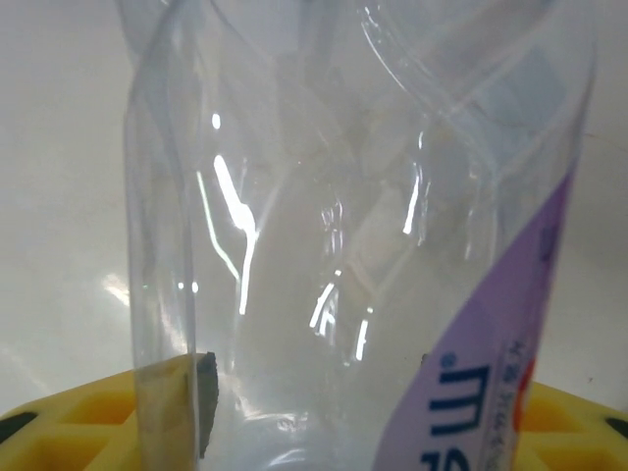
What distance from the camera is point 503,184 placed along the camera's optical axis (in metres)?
0.157

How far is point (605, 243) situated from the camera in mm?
149

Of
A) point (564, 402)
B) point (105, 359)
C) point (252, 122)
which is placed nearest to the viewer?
point (564, 402)

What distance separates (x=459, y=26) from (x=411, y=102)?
3.5cm

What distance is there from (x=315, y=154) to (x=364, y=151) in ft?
0.071

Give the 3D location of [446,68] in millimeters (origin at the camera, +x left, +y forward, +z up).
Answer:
(-56, 158, 69)

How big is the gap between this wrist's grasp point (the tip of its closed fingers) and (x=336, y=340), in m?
0.080

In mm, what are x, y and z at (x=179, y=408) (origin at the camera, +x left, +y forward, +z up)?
(25, 71, -32)

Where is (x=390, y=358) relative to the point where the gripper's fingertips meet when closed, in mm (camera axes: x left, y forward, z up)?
(-33, 74, -20)

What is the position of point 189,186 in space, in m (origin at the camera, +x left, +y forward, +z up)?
(0.059, 0.187, 0.024)

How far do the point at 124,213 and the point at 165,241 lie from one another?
0.028 meters

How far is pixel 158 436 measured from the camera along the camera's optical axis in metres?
0.062

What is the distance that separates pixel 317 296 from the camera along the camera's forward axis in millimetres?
173

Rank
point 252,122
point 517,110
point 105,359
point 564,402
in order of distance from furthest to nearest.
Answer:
point 105,359 → point 252,122 → point 517,110 → point 564,402

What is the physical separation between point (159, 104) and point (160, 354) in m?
0.125

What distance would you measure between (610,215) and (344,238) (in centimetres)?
10.4

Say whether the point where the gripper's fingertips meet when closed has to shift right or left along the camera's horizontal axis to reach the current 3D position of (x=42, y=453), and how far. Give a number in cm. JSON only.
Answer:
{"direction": "left", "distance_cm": 4.2}

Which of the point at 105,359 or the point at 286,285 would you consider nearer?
the point at 286,285

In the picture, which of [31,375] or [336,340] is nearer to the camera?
[336,340]

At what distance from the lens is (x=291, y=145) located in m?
0.174

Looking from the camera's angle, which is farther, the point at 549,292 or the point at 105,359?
the point at 105,359

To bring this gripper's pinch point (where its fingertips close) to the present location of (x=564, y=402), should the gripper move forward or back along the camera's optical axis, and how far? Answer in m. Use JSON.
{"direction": "back", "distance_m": 0.027}

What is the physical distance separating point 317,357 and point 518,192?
0.111 metres

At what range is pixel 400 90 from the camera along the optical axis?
0.534ft

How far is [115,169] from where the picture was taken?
0.196 meters

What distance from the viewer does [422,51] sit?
6.30 inches

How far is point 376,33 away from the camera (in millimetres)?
164
